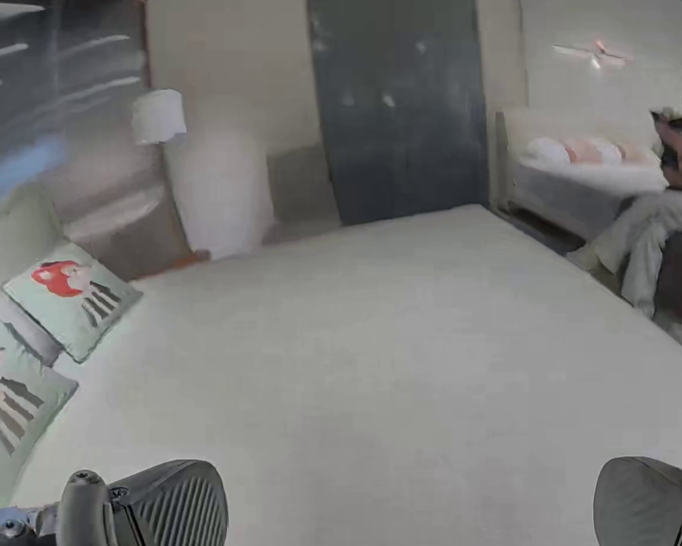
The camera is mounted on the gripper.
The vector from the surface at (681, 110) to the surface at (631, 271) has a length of 3800 mm.
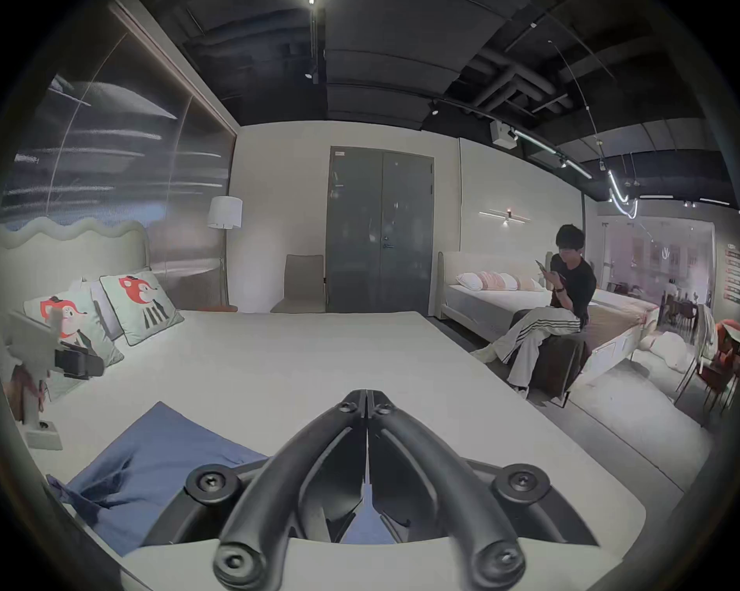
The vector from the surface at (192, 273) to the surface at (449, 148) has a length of 3750 mm.
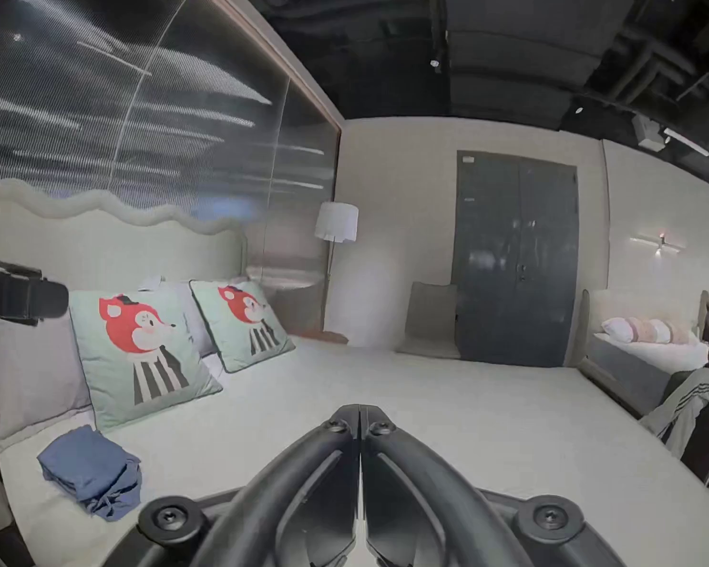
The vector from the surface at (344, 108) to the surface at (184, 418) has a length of 3582 mm.
